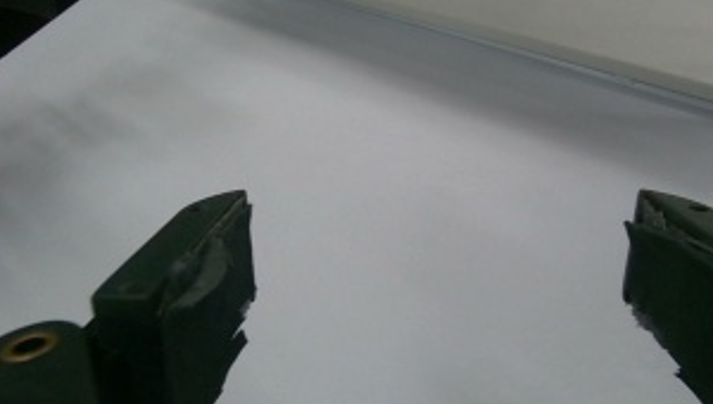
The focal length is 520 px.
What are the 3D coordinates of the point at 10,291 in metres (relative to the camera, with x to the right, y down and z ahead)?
(-0.204, 0.053, 0.322)

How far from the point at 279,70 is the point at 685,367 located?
0.31 m

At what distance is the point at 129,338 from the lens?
0.224ft

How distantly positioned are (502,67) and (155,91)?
0.25 m

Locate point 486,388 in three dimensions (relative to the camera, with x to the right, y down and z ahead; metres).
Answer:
(0.049, 0.070, 0.192)

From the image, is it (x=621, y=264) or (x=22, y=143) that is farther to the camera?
(x=22, y=143)

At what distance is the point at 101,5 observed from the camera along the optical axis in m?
0.50

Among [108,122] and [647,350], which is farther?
[108,122]

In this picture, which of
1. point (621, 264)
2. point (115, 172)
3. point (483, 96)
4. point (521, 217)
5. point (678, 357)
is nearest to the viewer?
point (678, 357)

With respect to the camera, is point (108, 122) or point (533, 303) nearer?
point (533, 303)

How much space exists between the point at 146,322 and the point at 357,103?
0.25m

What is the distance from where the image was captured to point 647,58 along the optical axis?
0.23 m

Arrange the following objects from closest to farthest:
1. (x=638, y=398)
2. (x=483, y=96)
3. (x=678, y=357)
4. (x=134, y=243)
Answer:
(x=678, y=357), (x=638, y=398), (x=483, y=96), (x=134, y=243)

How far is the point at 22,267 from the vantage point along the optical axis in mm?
330

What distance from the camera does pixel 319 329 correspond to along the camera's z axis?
23.3 cm

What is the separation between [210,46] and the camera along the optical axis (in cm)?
39.8

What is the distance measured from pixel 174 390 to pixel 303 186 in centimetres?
21.6

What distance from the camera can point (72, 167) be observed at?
372 mm

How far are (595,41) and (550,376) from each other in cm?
16.2

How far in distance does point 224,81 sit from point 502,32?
0.636 feet

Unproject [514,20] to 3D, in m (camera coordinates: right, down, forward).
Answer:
(0.087, -0.100, 0.275)

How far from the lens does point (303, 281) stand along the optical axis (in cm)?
25.0

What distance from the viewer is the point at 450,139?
0.27 m
